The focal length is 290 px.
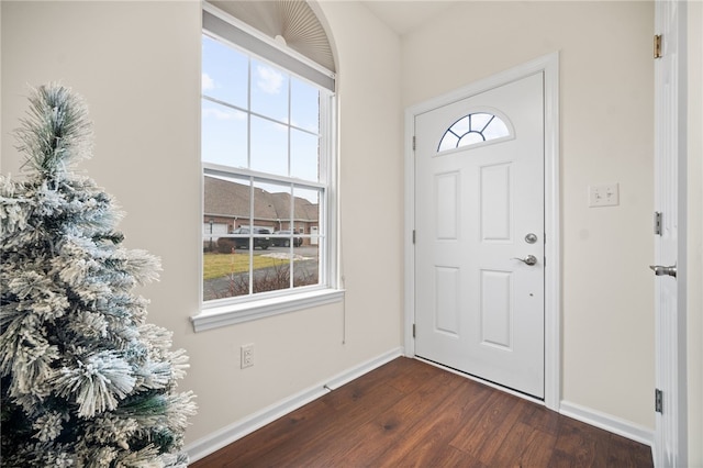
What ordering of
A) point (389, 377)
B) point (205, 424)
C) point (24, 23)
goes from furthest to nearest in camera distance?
point (389, 377) → point (205, 424) → point (24, 23)

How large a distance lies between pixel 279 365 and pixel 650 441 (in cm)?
195

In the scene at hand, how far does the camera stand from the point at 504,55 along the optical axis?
1.99m

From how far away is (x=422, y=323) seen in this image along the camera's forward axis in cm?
245

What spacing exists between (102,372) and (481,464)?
155 cm

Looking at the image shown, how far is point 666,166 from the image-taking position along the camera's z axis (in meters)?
1.13

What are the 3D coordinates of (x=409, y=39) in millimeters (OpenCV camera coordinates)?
(495, -1675, 2523)

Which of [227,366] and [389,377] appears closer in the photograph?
[227,366]

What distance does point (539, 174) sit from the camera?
1.84 meters

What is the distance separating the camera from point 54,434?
574 mm

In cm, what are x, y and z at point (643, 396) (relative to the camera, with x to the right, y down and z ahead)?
(149, 83, 150)

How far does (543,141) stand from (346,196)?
1.30 metres

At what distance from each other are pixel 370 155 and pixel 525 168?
107 centimetres

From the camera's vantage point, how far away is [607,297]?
1.60 meters

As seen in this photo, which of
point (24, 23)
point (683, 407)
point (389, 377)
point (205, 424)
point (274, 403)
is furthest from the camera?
point (389, 377)

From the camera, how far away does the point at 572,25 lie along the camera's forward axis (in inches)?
67.6

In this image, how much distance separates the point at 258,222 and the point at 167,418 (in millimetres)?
1153

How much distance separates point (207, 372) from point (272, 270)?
0.62 m

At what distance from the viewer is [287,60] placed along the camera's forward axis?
1.80m

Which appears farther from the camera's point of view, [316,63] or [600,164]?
[316,63]

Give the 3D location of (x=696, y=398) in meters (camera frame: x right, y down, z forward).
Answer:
(0.83, 0.39, 0.70)

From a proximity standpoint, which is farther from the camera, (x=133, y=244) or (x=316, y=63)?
(x=316, y=63)

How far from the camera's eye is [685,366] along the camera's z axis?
0.77 meters
